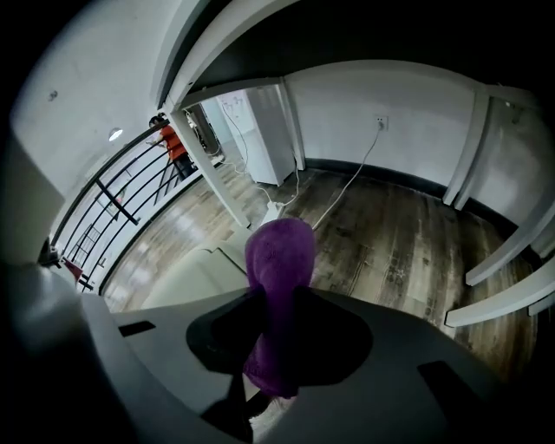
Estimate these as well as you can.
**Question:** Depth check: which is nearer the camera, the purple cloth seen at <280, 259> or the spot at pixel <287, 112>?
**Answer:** the purple cloth seen at <280, 259>

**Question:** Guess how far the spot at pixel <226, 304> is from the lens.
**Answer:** ~65mm

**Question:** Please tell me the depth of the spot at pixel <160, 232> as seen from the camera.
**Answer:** ~1111mm

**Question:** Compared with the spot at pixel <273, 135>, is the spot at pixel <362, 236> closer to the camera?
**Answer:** yes

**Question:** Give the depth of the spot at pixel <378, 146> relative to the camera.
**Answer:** ~623mm

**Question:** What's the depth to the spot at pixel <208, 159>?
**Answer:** ~484mm

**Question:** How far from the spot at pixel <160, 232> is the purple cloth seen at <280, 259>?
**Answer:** ~1619mm

